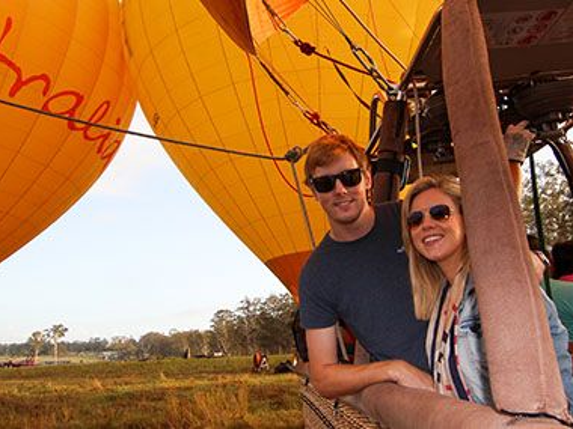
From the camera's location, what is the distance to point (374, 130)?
3346 mm

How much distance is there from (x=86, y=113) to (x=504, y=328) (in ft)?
36.0

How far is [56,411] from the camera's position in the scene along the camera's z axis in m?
9.88

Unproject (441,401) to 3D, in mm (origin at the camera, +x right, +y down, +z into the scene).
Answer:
(260, 315, 1036)

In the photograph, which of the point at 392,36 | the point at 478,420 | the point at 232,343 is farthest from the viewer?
the point at 232,343

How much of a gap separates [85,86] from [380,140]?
920 cm

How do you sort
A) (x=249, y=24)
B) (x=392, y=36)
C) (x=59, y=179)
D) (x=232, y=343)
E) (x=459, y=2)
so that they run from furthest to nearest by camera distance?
(x=232, y=343) → (x=59, y=179) → (x=392, y=36) → (x=249, y=24) → (x=459, y=2)

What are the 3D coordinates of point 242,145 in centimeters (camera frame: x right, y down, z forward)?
(-72, -113, 990)

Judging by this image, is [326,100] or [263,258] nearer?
[326,100]

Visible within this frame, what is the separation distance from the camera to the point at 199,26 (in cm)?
968

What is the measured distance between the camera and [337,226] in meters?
2.19

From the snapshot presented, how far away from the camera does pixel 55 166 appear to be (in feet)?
37.3

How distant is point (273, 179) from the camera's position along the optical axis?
10.3 metres

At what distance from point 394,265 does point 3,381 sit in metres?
23.0

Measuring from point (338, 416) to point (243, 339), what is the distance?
75.7 metres

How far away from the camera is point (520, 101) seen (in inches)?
107

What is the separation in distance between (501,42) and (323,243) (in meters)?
1.04

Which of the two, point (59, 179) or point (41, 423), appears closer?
point (41, 423)

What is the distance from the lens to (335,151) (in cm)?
225

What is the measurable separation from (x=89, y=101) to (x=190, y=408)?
569cm

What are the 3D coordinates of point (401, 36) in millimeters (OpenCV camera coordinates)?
(1547, -2389, 8248)

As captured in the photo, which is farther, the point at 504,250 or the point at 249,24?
the point at 249,24

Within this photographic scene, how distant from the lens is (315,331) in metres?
2.13
